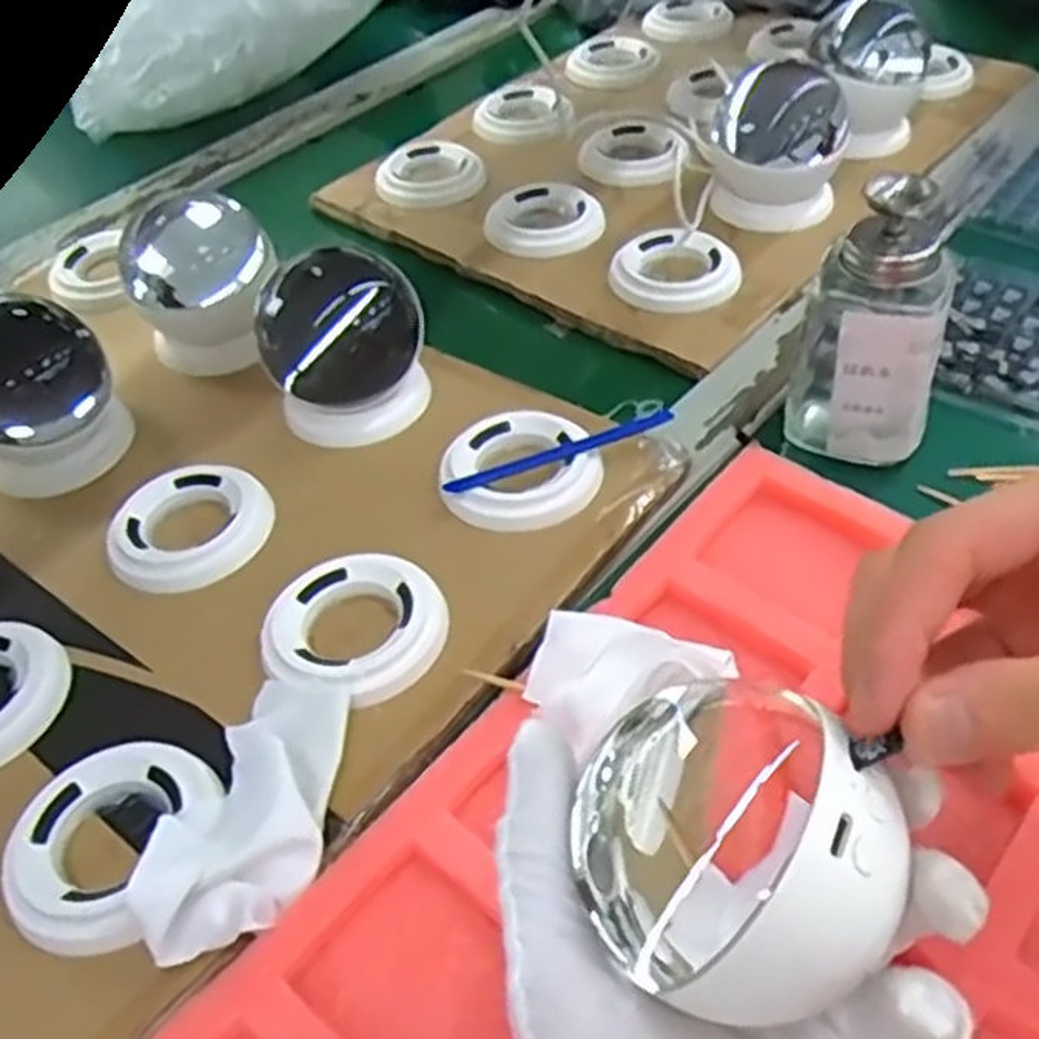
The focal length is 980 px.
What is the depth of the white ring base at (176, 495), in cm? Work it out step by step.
Opposite edges: (107, 528), (272, 528)
True size ≈ 7.4 cm
Apparent size = 272 - 107 = 165 px
Distance from the camera = focal length × true size / apparent size = 980 × 7.4 / 165 = 44.0 cm
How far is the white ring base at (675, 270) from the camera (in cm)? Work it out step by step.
Opposite edges: (607, 272), (742, 272)
True size ≈ 7.6 cm
Apparent size = 742 - 607 = 135 px
Distance from the camera = focal length × true size / apparent size = 980 × 7.6 / 135 = 55.2 cm
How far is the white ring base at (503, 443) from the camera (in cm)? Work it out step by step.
Opposite edges: (438, 471), (604, 471)
True size ≈ 7.4 cm
Apparent size = 604 - 438 = 166 px
Distance from the camera = focal length × true size / apparent size = 980 × 7.4 / 166 = 43.7 cm
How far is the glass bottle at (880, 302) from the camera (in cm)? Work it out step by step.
Opposite edges: (913, 174), (843, 462)
True size ≈ 12.7 cm
Apparent size = √((913 - 843)² + (462 - 174)²) = 296 px
Distance from the camera = focal length × true size / apparent size = 980 × 12.7 / 296 = 42.0 cm
